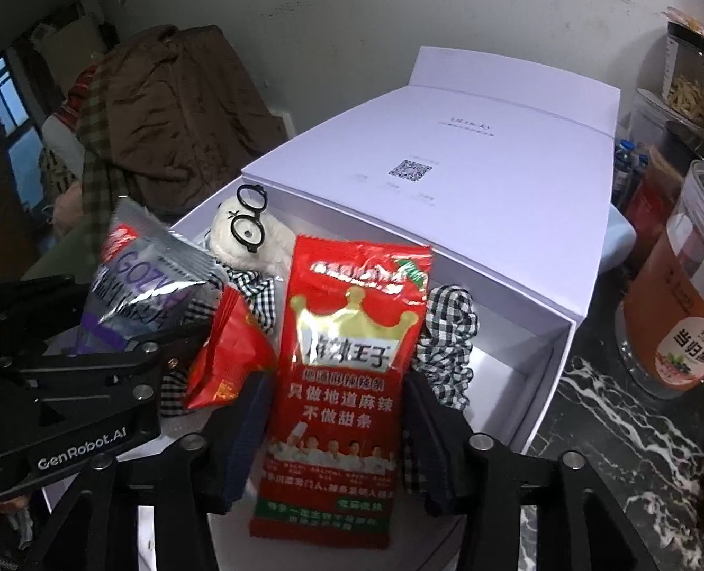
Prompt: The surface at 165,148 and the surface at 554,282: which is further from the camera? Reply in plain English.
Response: Given the surface at 165,148 and the surface at 554,282, the farther one from the lens is the surface at 165,148.

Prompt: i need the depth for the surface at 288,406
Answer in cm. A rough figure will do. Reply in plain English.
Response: The camera depth at the surface at 288,406 is 12 cm.

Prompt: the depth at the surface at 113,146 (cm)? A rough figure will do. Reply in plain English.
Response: The depth of the surface at 113,146 is 45 cm.

